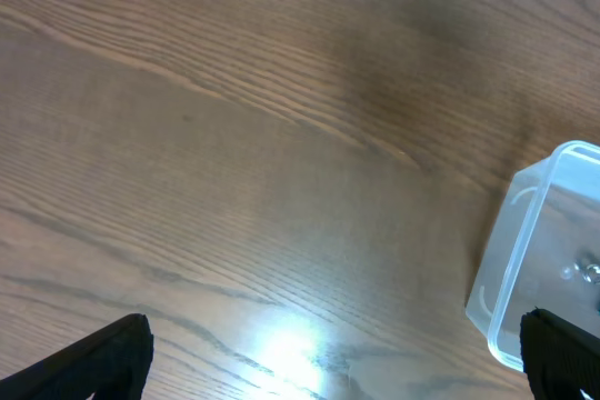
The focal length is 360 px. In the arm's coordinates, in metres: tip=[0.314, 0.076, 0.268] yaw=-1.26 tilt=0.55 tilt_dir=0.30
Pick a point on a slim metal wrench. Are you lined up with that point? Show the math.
Slim metal wrench: pixel (596, 276)
Where the gripper would land: (343, 257)
Offset right in the picture ≈ 0.262 m
Offset up in the picture ≈ -0.015 m
Picture right, in the arm's axes = (cos(yaw), sin(yaw)) = (cos(-1.26), sin(-1.26)) = (0.306, -0.952)
Picture up, in the arm's axes = (-sin(yaw), cos(yaw)) = (0.952, 0.306)
Move = offset right · picture right + offset up · picture up = 0.262 · (0.306, -0.952) + (-0.015) · (0.952, 0.306) = (0.066, -0.254) m
Goal = tip + move = (0.314, 0.076) + (0.066, -0.254) = (0.380, -0.178) m
Length of the move = √(0.066² + (-0.254)²) = 0.262 m
Lined up (within 0.02 m)? 0.262 ≥ 0.02, so no
